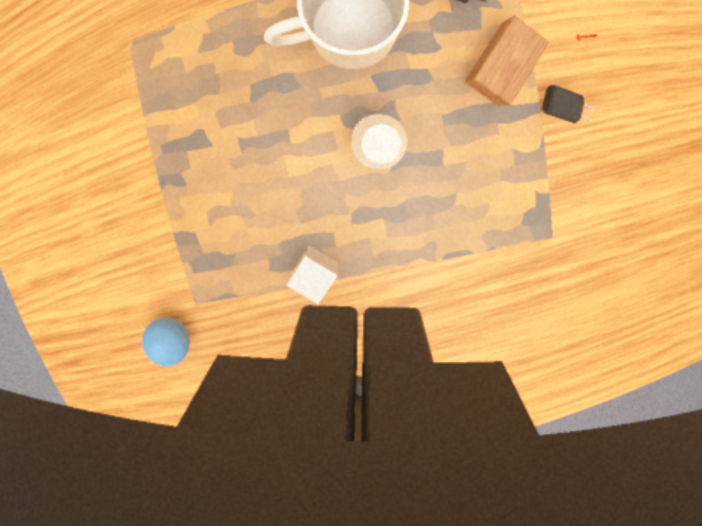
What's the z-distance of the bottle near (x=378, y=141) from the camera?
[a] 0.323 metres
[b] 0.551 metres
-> a
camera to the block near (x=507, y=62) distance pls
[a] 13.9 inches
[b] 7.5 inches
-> a
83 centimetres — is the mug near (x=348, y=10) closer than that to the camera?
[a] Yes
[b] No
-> a
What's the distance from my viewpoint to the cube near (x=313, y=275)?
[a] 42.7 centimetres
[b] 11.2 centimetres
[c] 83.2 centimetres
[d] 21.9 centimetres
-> a
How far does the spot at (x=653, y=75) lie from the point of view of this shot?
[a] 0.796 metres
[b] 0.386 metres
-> b
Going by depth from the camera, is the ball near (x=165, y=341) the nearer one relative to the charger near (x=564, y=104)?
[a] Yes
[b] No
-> b
